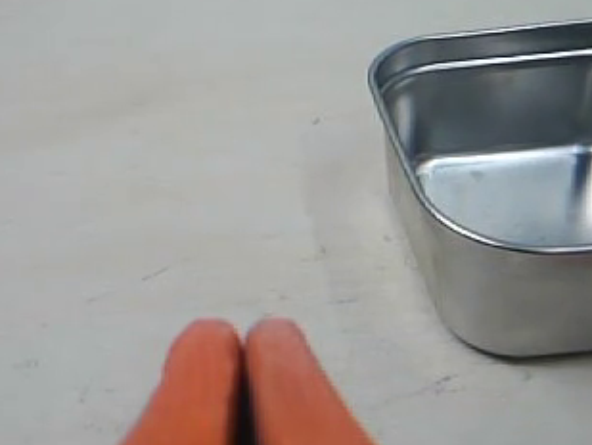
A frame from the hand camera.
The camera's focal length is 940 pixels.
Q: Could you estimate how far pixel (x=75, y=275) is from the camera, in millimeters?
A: 392 mm
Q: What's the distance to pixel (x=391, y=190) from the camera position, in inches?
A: 16.3 in
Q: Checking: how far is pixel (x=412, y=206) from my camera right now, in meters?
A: 0.356 m
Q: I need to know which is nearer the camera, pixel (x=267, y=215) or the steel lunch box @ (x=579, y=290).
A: the steel lunch box @ (x=579, y=290)
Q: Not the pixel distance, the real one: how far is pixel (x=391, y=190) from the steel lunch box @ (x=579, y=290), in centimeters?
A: 11.2 cm
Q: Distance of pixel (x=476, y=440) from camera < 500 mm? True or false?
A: true
